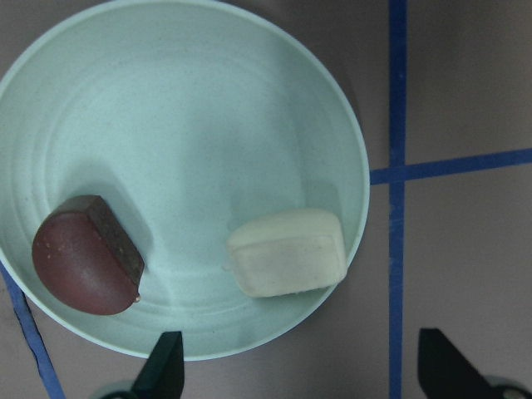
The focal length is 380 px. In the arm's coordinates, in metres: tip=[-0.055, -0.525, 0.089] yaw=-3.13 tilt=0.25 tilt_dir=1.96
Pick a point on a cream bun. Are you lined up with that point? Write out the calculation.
Cream bun: pixel (290, 251)
Where the gripper would land: (283, 281)
Error right in the picture ≈ 0.003 m
Error up in the picture ≈ 0.017 m
Picture right, in the arm's axes = (cos(yaw), sin(yaw)) = (cos(-3.13), sin(-3.13)) = (-1.000, -0.012)
Picture up, in the arm's axes = (-sin(yaw), cos(yaw)) = (0.012, -1.000)
Move = error right × picture right + error up × picture up = 0.003 × (-1.000, -0.012) + 0.017 × (0.012, -1.000) = (-0.003, -0.017) m
Goal = tip + move = (-0.055, -0.525) + (-0.003, -0.017) = (-0.058, -0.542) m
Length of the move = √((-0.003)² + (-0.017)²) = 0.017 m
Lined up (within 0.02 m)? 0.017 < 0.02, so yes
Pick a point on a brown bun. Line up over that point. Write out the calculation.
Brown bun: pixel (87, 265)
Where the gripper would land: (283, 281)
Error right in the picture ≈ -0.099 m
Error up in the picture ≈ 0.014 m
Picture right, in the arm's axes = (cos(yaw), sin(yaw)) = (cos(-3.13), sin(-3.13)) = (-1.000, -0.012)
Picture up, in the arm's axes = (-sin(yaw), cos(yaw)) = (0.012, -1.000)
Move = error right × picture right + error up × picture up = -0.099 × (-1.000, -0.012) + 0.014 × (0.012, -1.000) = (0.099, -0.013) m
Goal = tip + move = (-0.055, -0.525) + (0.099, -0.013) = (0.044, -0.538) m
Length of the move = √(0.099² + (-0.013)²) = 0.100 m
Lined up already (within 0.02 m)? 0.100 ≥ 0.02, so no
